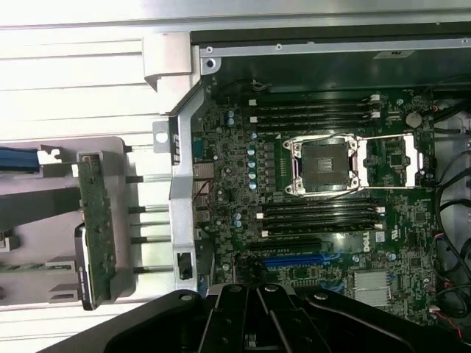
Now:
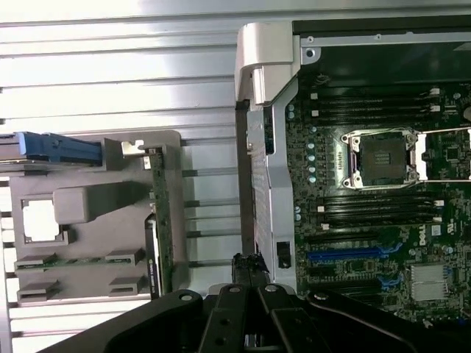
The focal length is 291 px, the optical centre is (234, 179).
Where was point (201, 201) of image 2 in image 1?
[147, 207]
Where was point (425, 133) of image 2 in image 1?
[366, 139]
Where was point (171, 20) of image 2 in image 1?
[114, 26]
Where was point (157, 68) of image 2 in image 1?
[101, 74]
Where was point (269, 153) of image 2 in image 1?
[176, 163]
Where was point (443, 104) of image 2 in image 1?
[386, 110]
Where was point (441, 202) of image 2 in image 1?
[382, 209]
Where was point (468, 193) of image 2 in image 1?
[412, 199]
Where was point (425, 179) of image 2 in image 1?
[367, 186]
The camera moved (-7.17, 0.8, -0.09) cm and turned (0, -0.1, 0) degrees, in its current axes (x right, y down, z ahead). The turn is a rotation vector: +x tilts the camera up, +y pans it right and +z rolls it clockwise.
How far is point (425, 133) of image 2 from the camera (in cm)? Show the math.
Same point in image 1: (366, 139)
Lens distortion: small
Corrected for the turn = (366, 139) rotated by (0, 0.1, 0) degrees = (367, 139)
Disparity in x = 367 - 425 = -58 px
Pixels from centre = 367 - 234 = 133 px
Depth = (focal length · move right - pixels from centre · move ahead) / disparity = (291 · (-7.17) - 133 · (-0.09)) / (-58) = (-2086.47 - (-11.97)) / (-58) = -2074.5 / (-58) = 35.8 cm
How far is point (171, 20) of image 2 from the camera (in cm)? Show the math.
Same point in image 1: (114, 26)
Lens distortion: small
Corrected for the turn = (114, 26) rotated by (0, 0.1, 0) degrees = (115, 26)
Disparity in x = 115 - 171 = -56 px
Pixels from centre = 115 - 234 = -119 px
Depth = (focal length · move right - pixels from centre · move ahead) / disparity = (291 · (-7.17) - (-119) · (-0.09)) / (-56) = (-2086.47 - 10.71) / (-56) = -2097.18 / (-56) = 37.4 cm
